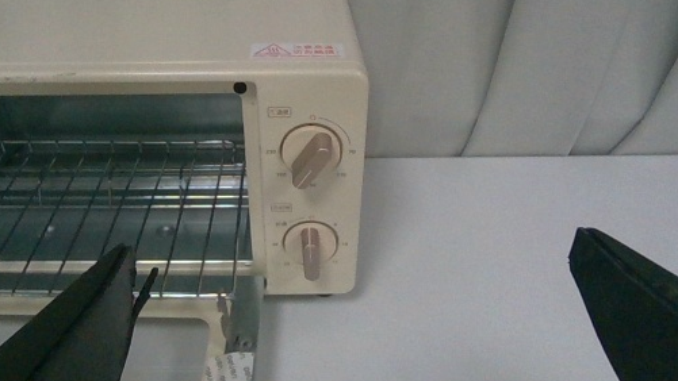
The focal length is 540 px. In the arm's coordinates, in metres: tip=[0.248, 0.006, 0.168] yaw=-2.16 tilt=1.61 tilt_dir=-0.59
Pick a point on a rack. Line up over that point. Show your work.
Rack: pixel (4, 214)
Spot straight below the gripper: below the image
Gap right in the image ≈ -0.249 m
Gap up in the image ≈ 0.284 m
Image right, in the arm's axes = (cos(yaw), sin(yaw)) = (cos(-2.16), sin(-2.16)) = (-0.556, -0.831)
Image up, in the arm's axes = (-sin(yaw), cos(yaw)) = (0.831, -0.556)
Move = gap right × image right + gap up × image up = -0.249 × (-0.556, -0.831) + 0.284 × (0.831, -0.556) = (0.374, 0.049) m
Target = tip + move = (0.248, 0.006) + (0.374, 0.049) = (0.622, 0.055) m
Length of the move = √(0.374² + 0.049²) = 0.377 m
Lined up already (within 0.02 m)? 0.377 ≥ 0.02, so no
